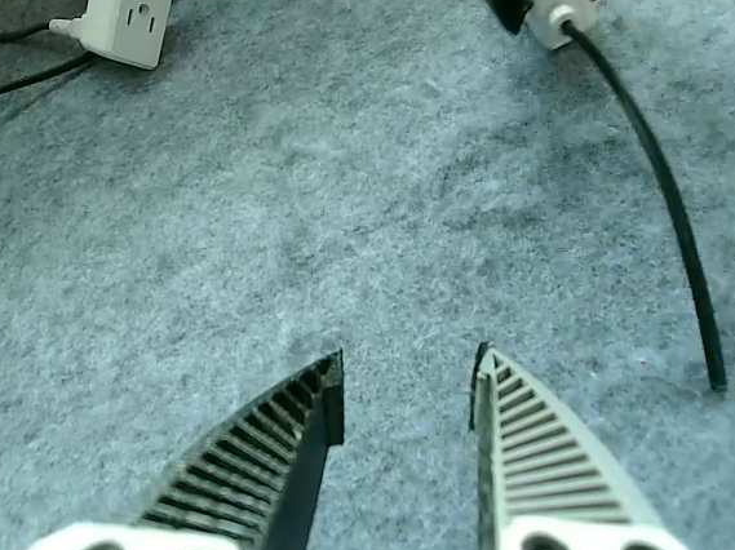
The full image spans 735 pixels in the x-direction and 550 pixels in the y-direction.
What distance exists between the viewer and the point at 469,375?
0.17 meters

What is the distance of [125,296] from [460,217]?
0.13 m

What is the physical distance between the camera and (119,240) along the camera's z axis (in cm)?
23.4

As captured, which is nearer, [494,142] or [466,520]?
[466,520]

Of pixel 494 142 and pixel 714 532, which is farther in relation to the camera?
pixel 494 142

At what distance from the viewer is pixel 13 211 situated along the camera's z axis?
260mm

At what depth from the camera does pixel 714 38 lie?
0.682 feet

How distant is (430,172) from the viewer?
0.21 m

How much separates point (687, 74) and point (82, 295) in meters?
0.23

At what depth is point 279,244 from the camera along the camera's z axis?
213 mm

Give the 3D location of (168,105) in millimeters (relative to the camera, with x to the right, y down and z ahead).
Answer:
(-90, -77, 266)

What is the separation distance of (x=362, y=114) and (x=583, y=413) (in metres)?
0.14

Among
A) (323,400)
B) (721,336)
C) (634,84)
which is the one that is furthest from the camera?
(634,84)

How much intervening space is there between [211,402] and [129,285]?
63mm

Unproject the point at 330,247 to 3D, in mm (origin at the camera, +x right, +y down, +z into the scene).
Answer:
(-13, -10, 208)

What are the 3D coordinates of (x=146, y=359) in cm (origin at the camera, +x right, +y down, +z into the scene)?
(-7.7, 2.9, 20.4)

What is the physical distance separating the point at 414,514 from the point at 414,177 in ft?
0.37

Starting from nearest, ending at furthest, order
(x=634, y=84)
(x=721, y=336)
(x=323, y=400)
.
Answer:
(x=323, y=400)
(x=721, y=336)
(x=634, y=84)

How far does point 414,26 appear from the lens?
0.818ft

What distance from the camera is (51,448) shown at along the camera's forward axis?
0.20 metres

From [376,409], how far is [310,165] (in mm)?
101

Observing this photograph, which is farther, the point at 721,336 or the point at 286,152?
the point at 286,152

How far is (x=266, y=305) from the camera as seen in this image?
0.20m
